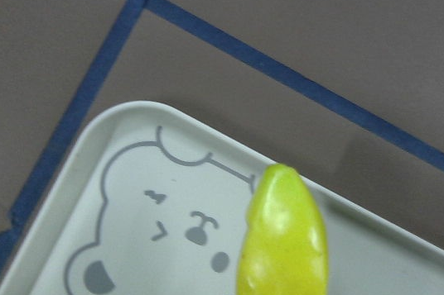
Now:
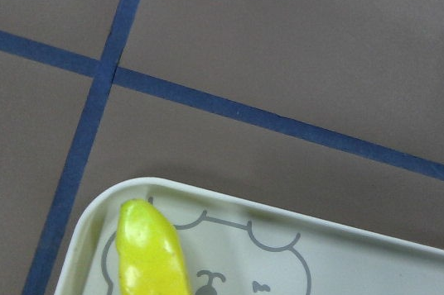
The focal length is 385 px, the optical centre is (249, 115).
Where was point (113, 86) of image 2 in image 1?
[144, 10]
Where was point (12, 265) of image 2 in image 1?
[16, 159]
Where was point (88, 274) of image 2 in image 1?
[83, 185]
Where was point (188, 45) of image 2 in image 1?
out of view
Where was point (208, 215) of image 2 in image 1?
[213, 158]
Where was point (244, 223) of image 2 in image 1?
[244, 175]
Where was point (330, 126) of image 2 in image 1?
[356, 99]
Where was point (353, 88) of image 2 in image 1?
[389, 66]
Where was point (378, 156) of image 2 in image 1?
[400, 142]
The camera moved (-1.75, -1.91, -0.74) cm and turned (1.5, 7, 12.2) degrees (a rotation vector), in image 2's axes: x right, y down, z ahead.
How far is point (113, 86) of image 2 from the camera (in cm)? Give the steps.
Same point in image 1: (144, 10)
Lens distortion: small
With the camera's turn undone = (144, 10) rotated by (-1.5, -7, -12.2) degrees = (73, 47)
Parallax in x = 73 - 113 = -40 px
Pixels from centre = 73 - 249 = -176 px
Depth = (focal length * move right - pixels from centre * move ahead) / parallax = (385 * (-1.75) - (-176) * (-0.74)) / (-40) = (-673.75 - 130.24) / (-40) = -803.99 / (-40) = 20.1 cm
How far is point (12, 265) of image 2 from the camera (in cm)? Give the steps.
Same point in image 1: (16, 159)
Lens distortion: small
With the camera's turn undone = (16, 159) rotated by (-1.5, -7, -12.2) degrees = (-37, 231)
Parallax in x = -37 - 12 = -49 px
Pixels from centre = -37 - 249 = -286 px
Depth = (focal length * move right - pixels from centre * move ahead) / parallax = (385 * (-1.75) - (-286) * (-0.74)) / (-49) = (-673.75 - 211.64) / (-49) = -885.39 / (-49) = 18.1 cm
